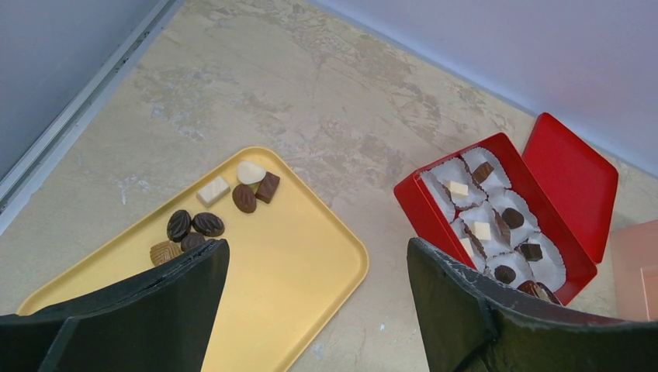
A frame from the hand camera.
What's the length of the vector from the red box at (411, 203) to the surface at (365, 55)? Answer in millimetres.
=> About 284 mm.
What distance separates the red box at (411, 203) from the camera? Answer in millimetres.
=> About 457 mm.
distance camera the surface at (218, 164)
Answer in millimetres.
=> About 415 mm.
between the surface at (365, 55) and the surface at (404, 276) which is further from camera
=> The surface at (365, 55).
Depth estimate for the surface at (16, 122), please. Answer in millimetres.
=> About 361 mm.
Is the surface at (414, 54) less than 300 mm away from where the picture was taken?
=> Nope.
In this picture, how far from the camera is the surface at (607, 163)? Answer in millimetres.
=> About 669 mm.
